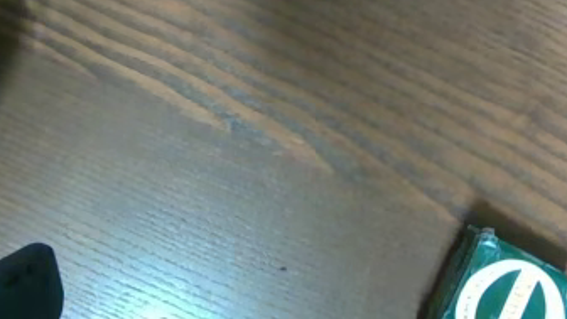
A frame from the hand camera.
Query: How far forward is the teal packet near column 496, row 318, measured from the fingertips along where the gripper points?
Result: 118 millimetres
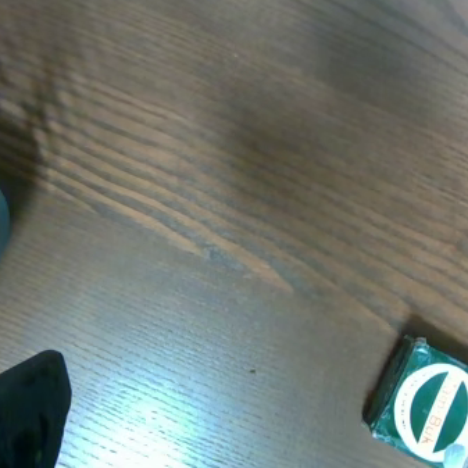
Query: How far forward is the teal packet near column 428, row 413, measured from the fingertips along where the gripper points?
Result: 118 millimetres
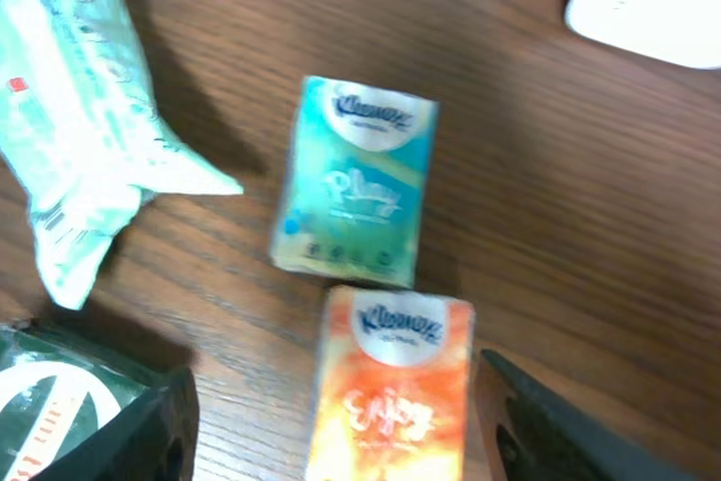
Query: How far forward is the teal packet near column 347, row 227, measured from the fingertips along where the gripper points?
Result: 69 millimetres
